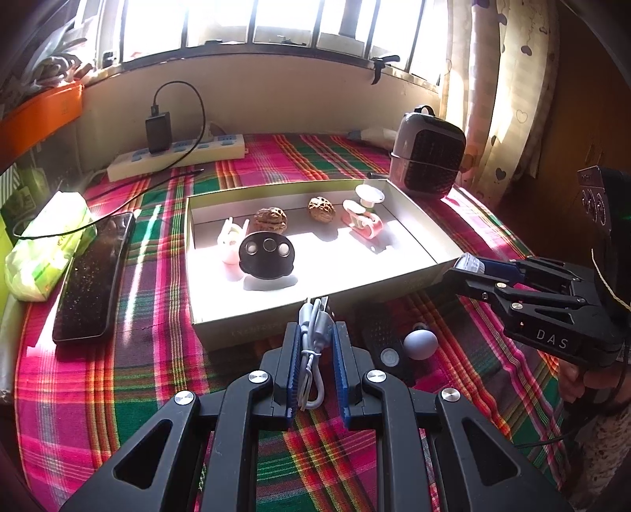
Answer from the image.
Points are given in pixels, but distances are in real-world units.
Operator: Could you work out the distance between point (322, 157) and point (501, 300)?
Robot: Going straight from point (322, 157) to point (501, 300) covers 15.3 in.
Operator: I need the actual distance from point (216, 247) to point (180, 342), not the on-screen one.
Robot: The vector from point (216, 247) to point (180, 342) has a length of 3.9 in.
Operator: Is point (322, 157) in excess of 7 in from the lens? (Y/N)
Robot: Y
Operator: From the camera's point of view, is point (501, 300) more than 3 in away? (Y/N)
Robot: Y
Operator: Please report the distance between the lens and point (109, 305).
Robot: The camera is separated from point (109, 305) by 5.5 in.
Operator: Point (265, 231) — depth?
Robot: The camera is separated from point (265, 231) by 7.9 in.
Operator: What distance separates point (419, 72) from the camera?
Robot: The camera sees point (419, 72) at a depth of 19.0 in.
